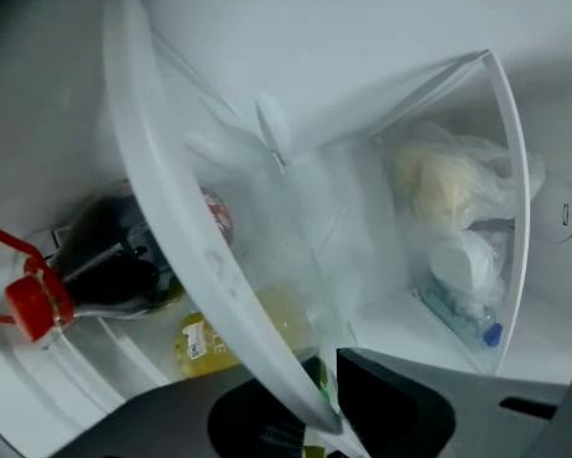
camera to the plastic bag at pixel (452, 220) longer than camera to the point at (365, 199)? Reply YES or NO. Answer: NO
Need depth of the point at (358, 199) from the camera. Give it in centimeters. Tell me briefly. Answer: 37.0 cm.
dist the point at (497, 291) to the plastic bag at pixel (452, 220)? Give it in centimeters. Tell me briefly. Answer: Somewhere around 14.0 cm.
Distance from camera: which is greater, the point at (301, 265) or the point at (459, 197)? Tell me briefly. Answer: Looks like the point at (301, 265).
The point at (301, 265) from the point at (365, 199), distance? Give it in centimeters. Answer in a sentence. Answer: They're about 19.5 cm apart.
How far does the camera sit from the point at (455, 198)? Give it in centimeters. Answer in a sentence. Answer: It's 19.1 cm away.
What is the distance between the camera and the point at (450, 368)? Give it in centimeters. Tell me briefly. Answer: Looks like 17.8 cm.
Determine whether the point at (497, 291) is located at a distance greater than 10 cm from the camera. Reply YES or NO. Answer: YES
